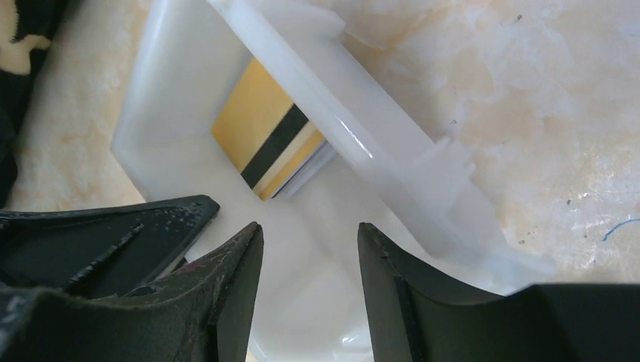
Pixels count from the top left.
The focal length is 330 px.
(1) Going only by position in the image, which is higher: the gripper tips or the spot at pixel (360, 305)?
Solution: the gripper tips
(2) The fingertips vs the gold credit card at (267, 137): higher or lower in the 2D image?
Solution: lower
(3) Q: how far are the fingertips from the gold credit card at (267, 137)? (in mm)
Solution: 57
